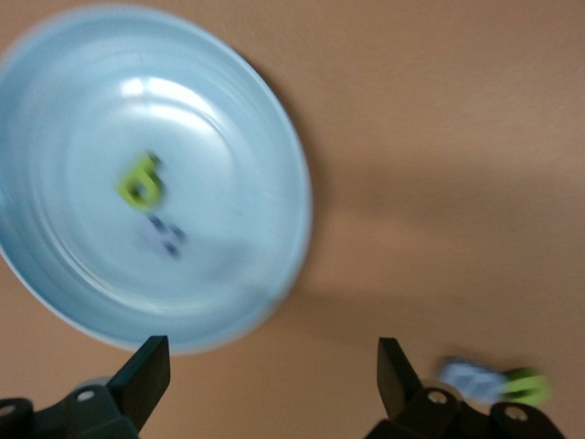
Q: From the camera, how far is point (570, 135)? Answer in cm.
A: Around 19.6 cm.
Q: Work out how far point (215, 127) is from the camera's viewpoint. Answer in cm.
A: Looks like 20.7 cm.
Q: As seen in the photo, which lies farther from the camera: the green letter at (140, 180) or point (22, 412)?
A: The green letter at (140, 180) is farther.
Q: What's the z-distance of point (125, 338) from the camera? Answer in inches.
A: 9.1 in, roughly.
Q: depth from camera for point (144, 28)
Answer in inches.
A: Roughly 7.2 in.
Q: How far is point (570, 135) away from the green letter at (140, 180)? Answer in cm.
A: That's roughly 24.8 cm.
